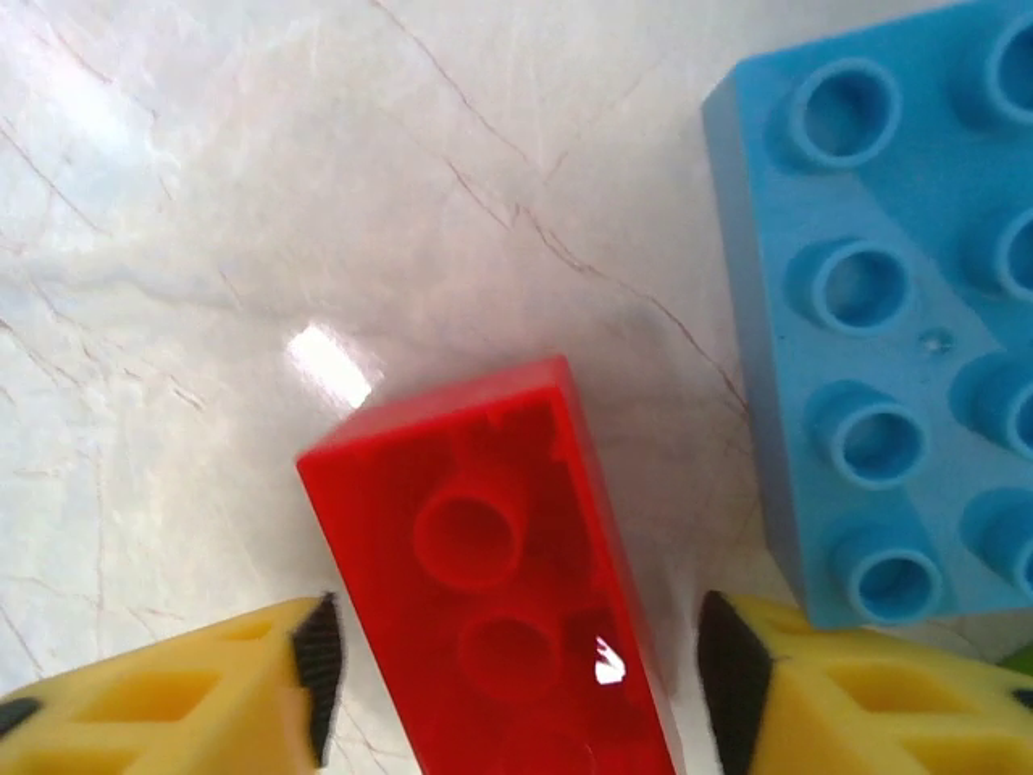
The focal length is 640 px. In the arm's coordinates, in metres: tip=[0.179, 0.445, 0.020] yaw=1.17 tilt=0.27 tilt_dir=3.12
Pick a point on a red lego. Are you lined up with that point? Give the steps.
Red lego: at (501, 598)
Where the gripper would land: (519, 628)
Offset right in the picture ~ 0.000 m
Offset up in the picture ~ 0.014 m
Picture right, in the arm's axes = (cos(yaw), sin(yaw)) = (cos(1.17), sin(1.17)) = (0.390, 0.921)
Picture up, in the arm's axes = (-sin(yaw), cos(yaw)) = (-0.921, 0.390)
Move = offset right * picture right + offset up * picture up = 0.000 * (0.390, 0.921) + 0.014 * (-0.921, 0.390) = (-0.013, 0.005) m
New position = tip + move = (0.179, 0.445) + (-0.013, 0.005) = (0.166, 0.450) m
Distance to move = sqrt((-0.013)**2 + 0.005**2) = 0.014 m
Lined up (within 0.02 m)? 0.014 < 0.02, so yes
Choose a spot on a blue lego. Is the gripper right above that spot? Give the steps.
Blue lego: at (880, 323)
Where the gripper would land: (519, 628)
Offset right in the picture ~ 0.039 m
Offset up in the picture ~ 0.047 m
Picture right, in the arm's axes = (cos(yaw), sin(yaw)) = (cos(1.17), sin(1.17)) = (0.390, 0.921)
Picture up, in the arm's axes = (-sin(yaw), cos(yaw)) = (-0.921, 0.390)
Move = offset right * picture right + offset up * picture up = 0.039 * (0.390, 0.921) + 0.047 * (-0.921, 0.390) = (-0.028, 0.054) m
New position = tip + move = (0.179, 0.445) + (-0.028, 0.054) = (0.151, 0.499) m
Distance to move = sqrt((-0.028)**2 + 0.054**2) = 0.061 m
Lined up (within 0.02 m)? 0.061 >= 0.02, so no
